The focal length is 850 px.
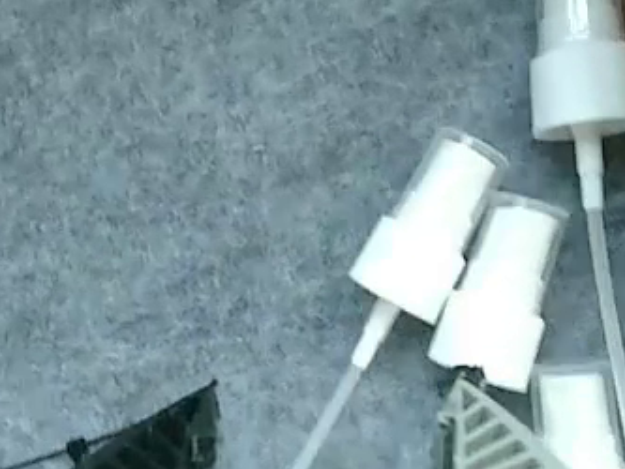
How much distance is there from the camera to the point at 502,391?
208mm

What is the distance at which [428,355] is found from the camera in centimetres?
21.1

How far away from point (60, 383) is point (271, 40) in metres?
0.11

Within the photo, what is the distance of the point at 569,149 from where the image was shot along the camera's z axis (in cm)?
20.7

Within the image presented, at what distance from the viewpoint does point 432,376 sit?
211 millimetres

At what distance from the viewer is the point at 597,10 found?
18.9cm

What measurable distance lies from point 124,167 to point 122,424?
69 millimetres

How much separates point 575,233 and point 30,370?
145 mm

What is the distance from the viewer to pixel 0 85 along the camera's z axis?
8.91 inches

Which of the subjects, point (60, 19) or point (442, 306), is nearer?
point (442, 306)

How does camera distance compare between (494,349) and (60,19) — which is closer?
(494,349)

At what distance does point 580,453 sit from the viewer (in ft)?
0.63

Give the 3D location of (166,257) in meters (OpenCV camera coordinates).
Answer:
(-0.038, 0.006, 0.220)

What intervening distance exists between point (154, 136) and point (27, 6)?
5.0 centimetres

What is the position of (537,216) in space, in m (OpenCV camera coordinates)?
(0.049, -0.004, 0.193)

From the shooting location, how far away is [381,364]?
0.21 metres

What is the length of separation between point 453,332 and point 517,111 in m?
0.06

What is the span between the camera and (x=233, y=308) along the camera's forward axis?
0.22 m

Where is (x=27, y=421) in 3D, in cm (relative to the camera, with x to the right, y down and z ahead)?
(-7.9, 5.1, 22.6)

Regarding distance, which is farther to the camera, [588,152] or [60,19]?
[60,19]

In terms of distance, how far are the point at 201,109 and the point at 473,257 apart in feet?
0.26
